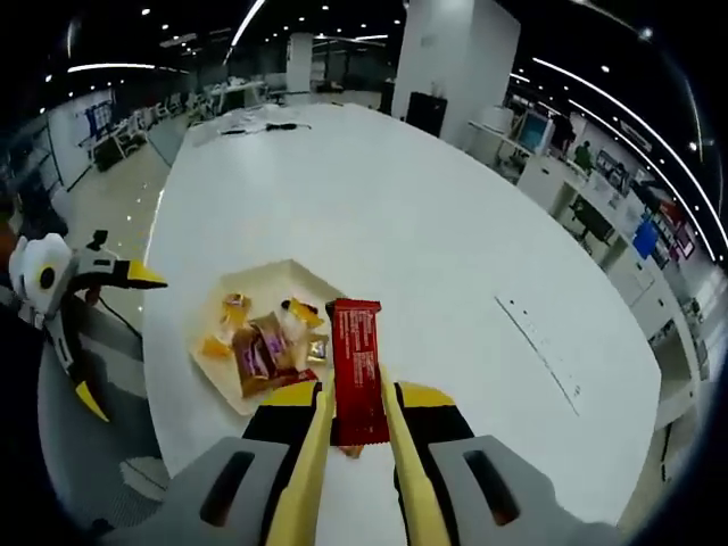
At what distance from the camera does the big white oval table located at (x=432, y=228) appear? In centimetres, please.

48.8 cm.

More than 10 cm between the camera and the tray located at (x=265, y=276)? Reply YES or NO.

YES.

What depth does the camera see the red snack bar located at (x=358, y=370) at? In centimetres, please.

13.0 cm.

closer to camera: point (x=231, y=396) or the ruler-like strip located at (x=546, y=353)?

Point (x=231, y=396).

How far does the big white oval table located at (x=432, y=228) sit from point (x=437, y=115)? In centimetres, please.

237.3 cm.

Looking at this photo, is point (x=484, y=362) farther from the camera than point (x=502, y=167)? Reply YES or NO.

NO.

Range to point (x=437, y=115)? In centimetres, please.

206.2 cm.

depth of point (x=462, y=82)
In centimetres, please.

172.1 cm.

